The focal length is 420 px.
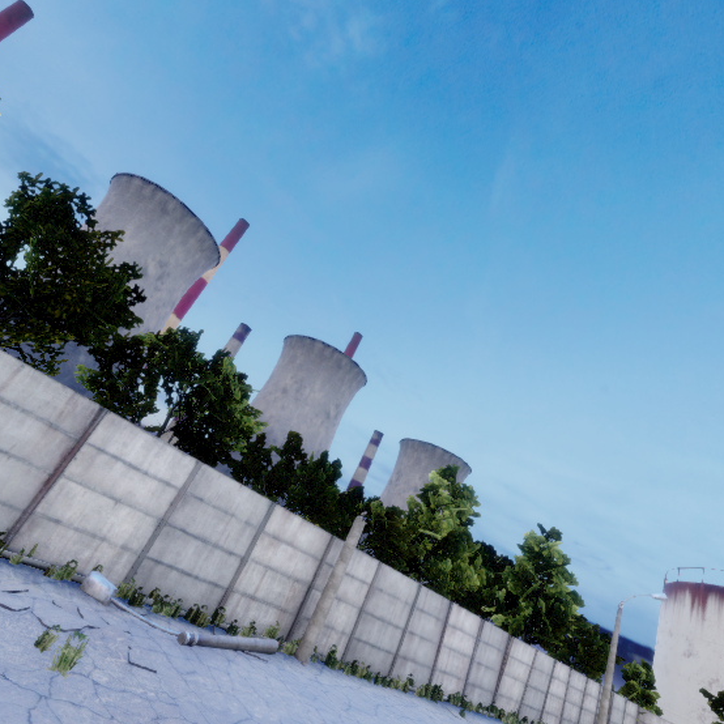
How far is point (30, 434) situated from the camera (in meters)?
9.63

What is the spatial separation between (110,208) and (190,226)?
13695mm

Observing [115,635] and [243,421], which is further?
[243,421]

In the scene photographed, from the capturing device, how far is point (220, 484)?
41.6 feet

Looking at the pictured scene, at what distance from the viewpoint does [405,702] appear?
594 inches

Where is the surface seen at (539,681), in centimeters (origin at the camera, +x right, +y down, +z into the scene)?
(1017, 1850, 2487)

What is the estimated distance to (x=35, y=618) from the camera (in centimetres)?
723

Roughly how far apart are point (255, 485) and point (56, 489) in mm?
9389

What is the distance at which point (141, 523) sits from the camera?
11.2 meters

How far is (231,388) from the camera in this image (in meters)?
17.7

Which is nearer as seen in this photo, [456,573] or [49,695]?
[49,695]

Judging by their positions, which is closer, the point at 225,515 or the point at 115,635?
the point at 115,635

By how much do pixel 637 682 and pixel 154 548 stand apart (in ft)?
151

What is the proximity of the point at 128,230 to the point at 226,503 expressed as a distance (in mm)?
74907

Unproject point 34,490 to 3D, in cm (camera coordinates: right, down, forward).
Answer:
(-783, 308, 965)

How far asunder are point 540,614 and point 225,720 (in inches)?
1093

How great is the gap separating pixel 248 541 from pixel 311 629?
3514 mm

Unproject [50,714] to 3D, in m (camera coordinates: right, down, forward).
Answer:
(-3.99, 4.50, 5.21)

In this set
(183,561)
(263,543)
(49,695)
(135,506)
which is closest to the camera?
(49,695)

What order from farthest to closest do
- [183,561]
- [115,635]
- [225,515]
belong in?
[225,515], [183,561], [115,635]

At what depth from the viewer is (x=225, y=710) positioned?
303 inches

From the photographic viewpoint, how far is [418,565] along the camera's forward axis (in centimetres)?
2189

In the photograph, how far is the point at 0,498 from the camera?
923 cm
